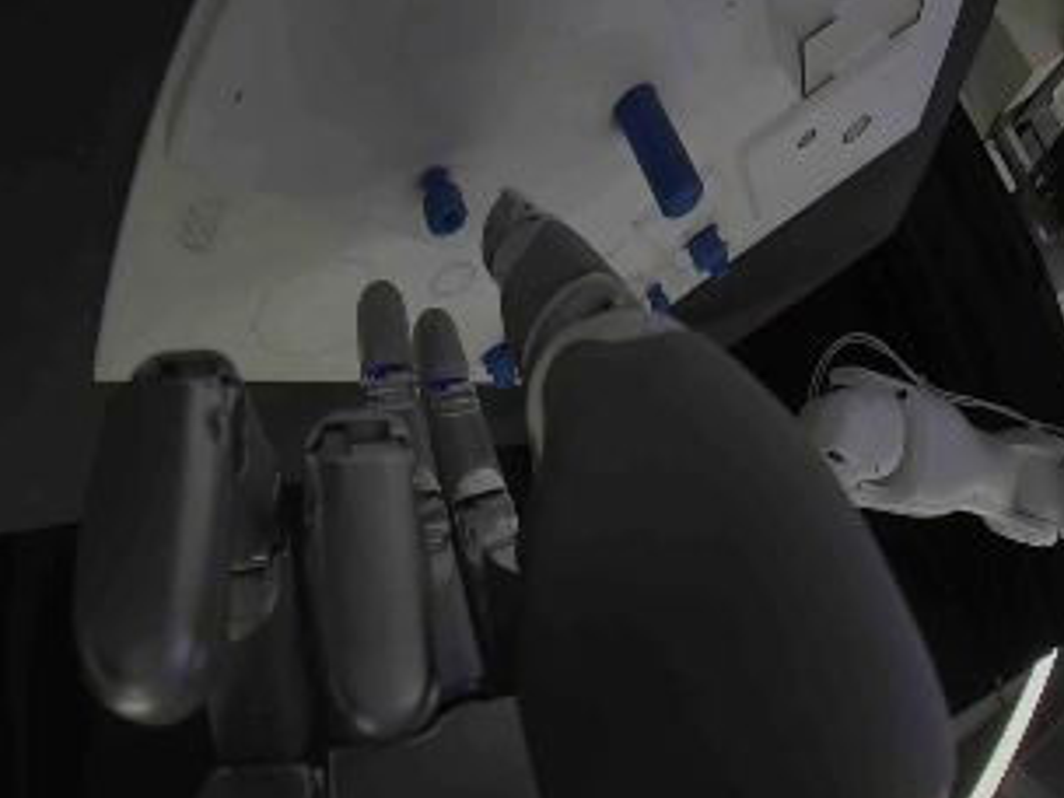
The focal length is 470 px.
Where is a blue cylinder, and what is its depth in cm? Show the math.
Location: (659, 152)
Endpoints: (628, 92), (688, 211)
Span in the image = √((688 - 628)² + (211 - 92)²) = 133 px
True span ≈ 4.0 cm
Depth = focal length × true span / span in the image = 470 × 4.0 / 133 = 14.1 cm
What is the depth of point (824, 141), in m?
0.250
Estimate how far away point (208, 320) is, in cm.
14.9
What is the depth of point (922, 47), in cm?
20.2
